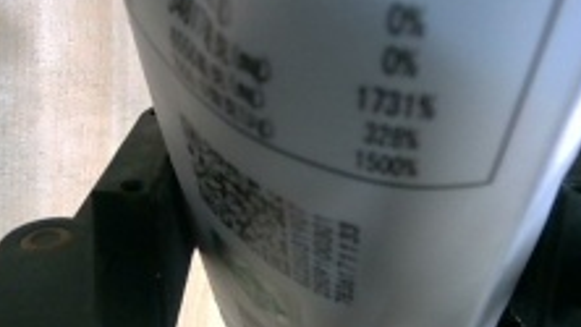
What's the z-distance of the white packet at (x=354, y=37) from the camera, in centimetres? 5
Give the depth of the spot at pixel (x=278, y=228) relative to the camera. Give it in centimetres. 7
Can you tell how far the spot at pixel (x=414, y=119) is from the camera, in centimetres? 5
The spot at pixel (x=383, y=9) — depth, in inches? 2
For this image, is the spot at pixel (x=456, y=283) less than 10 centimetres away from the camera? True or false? True
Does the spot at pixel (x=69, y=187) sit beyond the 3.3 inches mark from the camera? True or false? True
